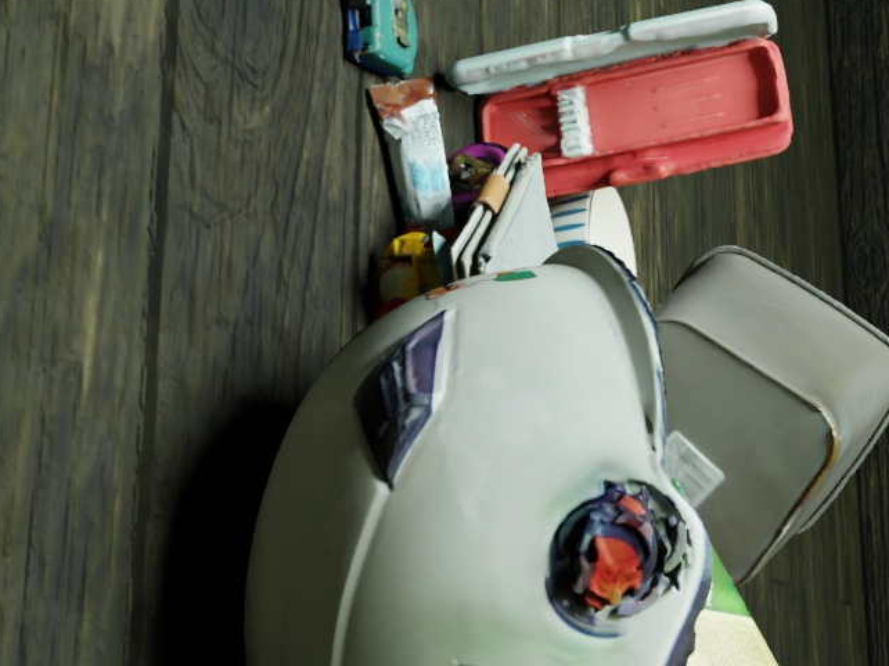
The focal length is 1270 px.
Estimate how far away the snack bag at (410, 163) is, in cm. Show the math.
Opposite edges: (400, 81), (426, 230)
True size: about 8.6 cm
Size in pixels = sqrt((426 - 400)^2 + (230 - 81)^2) = 151 px
Distance = focal length * true size / size in pixels = 1270 * 8.6 / 151 = 72.3 cm
